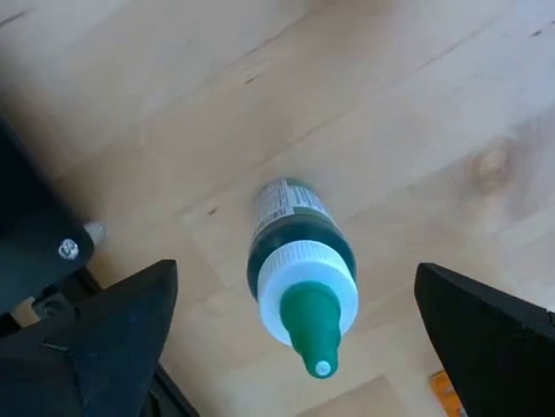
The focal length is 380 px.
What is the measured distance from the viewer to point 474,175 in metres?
0.19

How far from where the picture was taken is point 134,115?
0.586 ft

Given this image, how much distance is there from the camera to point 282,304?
95 millimetres

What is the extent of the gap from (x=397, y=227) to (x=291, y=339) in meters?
0.13

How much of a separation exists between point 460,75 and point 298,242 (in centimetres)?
12.9

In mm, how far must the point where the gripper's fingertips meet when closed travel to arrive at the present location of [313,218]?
23

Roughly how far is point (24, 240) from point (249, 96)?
124 mm

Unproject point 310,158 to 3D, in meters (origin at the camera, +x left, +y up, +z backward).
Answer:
(-0.016, 0.025, -0.187)

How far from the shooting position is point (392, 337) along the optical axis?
21.6 cm

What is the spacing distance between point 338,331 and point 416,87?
13.6 cm

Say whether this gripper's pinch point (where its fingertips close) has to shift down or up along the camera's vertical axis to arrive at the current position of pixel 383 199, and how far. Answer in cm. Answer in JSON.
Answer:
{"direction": "up", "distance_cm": 2.5}

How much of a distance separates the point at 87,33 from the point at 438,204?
190 millimetres

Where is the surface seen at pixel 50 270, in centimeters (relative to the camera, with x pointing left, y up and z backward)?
(10.8, -2.9, -17.1)

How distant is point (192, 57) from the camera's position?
173 mm

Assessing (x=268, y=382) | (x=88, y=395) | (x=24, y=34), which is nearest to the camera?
(x=88, y=395)

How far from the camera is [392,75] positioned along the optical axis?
0.18m

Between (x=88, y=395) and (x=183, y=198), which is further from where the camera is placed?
(x=183, y=198)

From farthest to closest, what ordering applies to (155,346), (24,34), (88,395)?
(24,34)
(155,346)
(88,395)

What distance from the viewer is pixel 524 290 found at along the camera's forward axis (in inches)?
8.27

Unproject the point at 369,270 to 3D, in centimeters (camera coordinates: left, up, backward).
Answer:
(-4.9, -3.4, -20.4)

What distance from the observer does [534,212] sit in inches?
7.81

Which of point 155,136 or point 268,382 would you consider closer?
point 155,136

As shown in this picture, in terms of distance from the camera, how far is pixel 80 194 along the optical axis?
0.617 feet

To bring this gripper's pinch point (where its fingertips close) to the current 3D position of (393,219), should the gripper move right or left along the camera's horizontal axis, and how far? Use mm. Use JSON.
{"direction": "right", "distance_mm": 55}

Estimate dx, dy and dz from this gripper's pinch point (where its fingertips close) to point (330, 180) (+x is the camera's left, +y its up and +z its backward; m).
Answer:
(-0.021, 0.034, -0.081)

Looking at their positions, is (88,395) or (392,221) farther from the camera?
(392,221)

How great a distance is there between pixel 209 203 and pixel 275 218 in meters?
0.07
